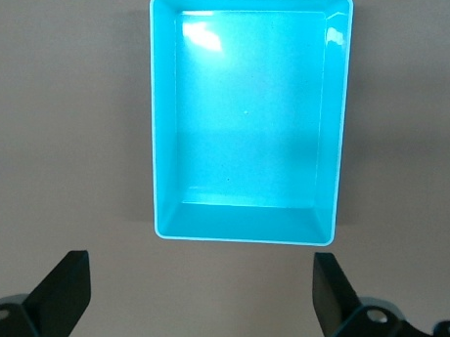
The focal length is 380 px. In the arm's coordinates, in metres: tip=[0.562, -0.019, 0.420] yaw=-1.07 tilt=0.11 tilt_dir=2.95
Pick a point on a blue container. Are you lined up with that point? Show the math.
Blue container: pixel (248, 68)
Going straight down, the gripper lands at: (237, 125)
Offset right in the picture: about 0.019 m
Offset up in the picture: about 0.084 m
Picture right, in the arm's axes = (cos(yaw), sin(yaw)) = (cos(-1.07), sin(-1.07)) = (0.480, -0.877)
Picture up, in the arm's axes = (-sin(yaw), cos(yaw)) = (0.877, 0.480)
Move = offset right * picture right + offset up * picture up = 0.019 * (0.480, -0.877) + 0.084 * (0.877, 0.480) = (0.083, 0.024) m
Goal = tip + move = (0.562, -0.019) + (0.083, 0.024) = (0.645, 0.005) m
Length of the move = sqrt(0.083^2 + 0.024^2) = 0.086 m
Lined up (within 0.02 m)? 0.086 >= 0.02, so no
